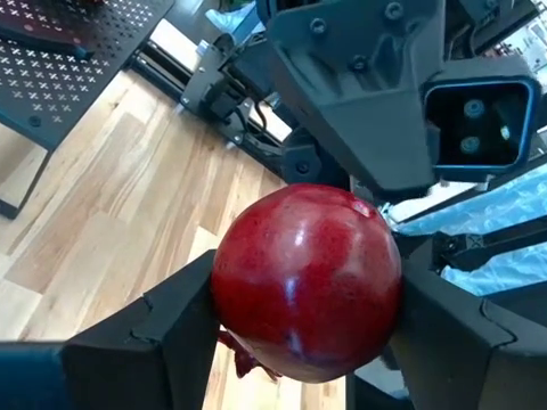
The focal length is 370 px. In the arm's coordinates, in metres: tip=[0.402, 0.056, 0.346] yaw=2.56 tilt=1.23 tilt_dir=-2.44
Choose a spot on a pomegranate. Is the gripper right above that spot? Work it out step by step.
Pomegranate: pixel (305, 280)
Where the gripper would land: (299, 272)
Error right in the picture ≈ -0.017 m
Error up in the picture ≈ -0.020 m
Picture right, in the arm's axes = (cos(yaw), sin(yaw)) = (cos(2.56), sin(2.56)) = (-0.836, 0.549)
Picture up, in the arm's axes = (-sin(yaw), cos(yaw)) = (-0.549, -0.836)
Move = error right × picture right + error up × picture up = -0.017 × (-0.836, 0.549) + (-0.020) × (-0.549, -0.836) = (0.025, 0.007) m
Goal = tip + move = (0.402, 0.056) + (0.025, 0.007) = (0.427, 0.063) m
Distance to move = √(0.025² + 0.007²) = 0.026 m
Lined up (within 0.02 m)? 0.026 ≥ 0.02, so no
